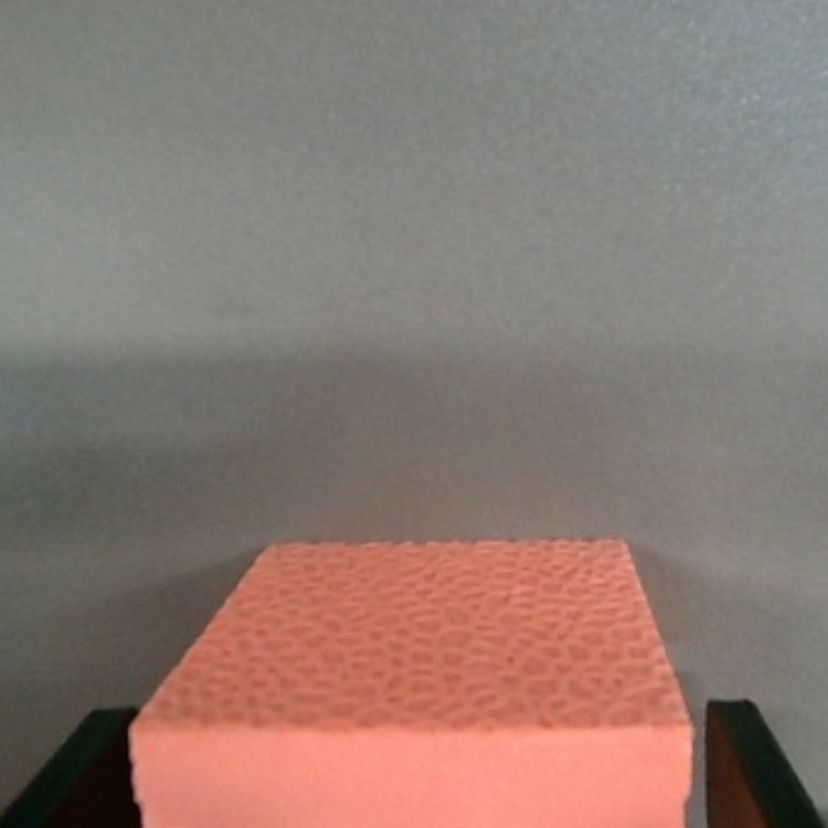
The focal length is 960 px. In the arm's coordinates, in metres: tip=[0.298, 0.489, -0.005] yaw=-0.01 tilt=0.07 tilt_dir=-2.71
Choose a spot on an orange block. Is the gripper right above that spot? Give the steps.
Orange block: pixel (415, 762)
Where the gripper would land: (425, 720)
Gap right in the picture ≈ 0.006 m
Gap up in the picture ≈ 0.027 m (measured parallel to the ground, though from here the point appears below the landing spot)
Picture right, in the arm's axes = (cos(yaw), sin(yaw)) = (cos(-0.01), sin(-0.01)) = (1.000, -0.010)
Picture up, in the arm's axes = (-sin(yaw), cos(yaw)) = (0.010, 1.000)
Move = gap right × picture right + gap up × picture up = 0.006 × (1.000, -0.010) + 0.027 × (0.010, 1.000) = (0.006, 0.027) m
New position = tip + move = (0.298, 0.489) + (0.006, 0.027) = (0.304, 0.516) m
Distance to move = √(0.006² + 0.027²) = 0.028 m
Lined up (within 0.02 m)? 0.028 ≥ 0.02, so no
